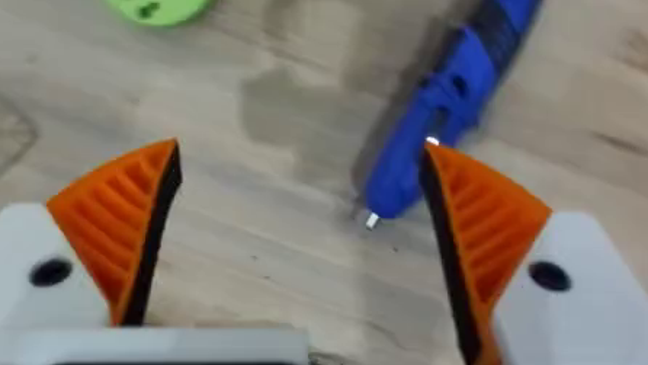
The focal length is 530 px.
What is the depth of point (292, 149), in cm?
43.3
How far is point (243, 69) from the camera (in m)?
0.418
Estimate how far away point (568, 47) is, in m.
0.409
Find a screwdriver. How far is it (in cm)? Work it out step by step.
Position in the image: (451, 108)
Edges: (419, 81), (478, 118)
Size in pixels = √((478 − 419)² + (118 − 81)²) = 70 px
Actual size ≈ 5.1 cm
Depth = focal length × actual size / size in pixels = 530 × 5.1 / 70 = 38.6 cm
